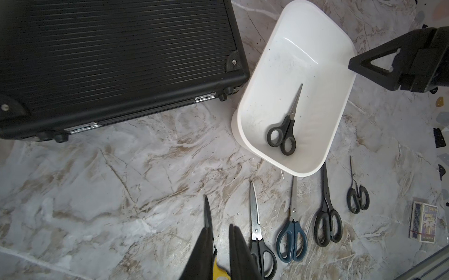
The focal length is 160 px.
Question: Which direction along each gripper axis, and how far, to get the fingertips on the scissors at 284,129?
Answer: 11.6 cm to the right, 2.2 cm down, 20.9 cm forward

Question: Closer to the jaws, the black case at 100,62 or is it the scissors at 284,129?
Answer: the black case

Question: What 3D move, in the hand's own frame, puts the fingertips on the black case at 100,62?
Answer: 13.5 cm to the left, 8.5 cm up, 13.2 cm forward

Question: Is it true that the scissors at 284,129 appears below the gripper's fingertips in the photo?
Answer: no

